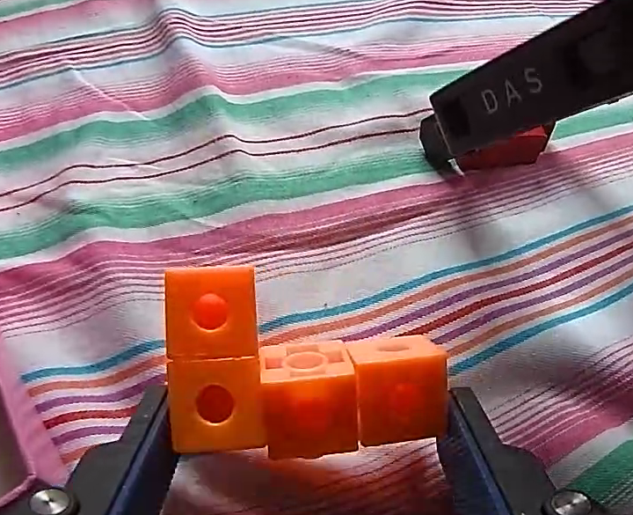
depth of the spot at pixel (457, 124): 14 centimetres.
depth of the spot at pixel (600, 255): 18 centimetres.
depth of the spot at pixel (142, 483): 9 centimetres.
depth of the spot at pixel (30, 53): 22 centimetres.
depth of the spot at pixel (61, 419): 13 centimetres.
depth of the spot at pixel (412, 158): 20 centimetres.
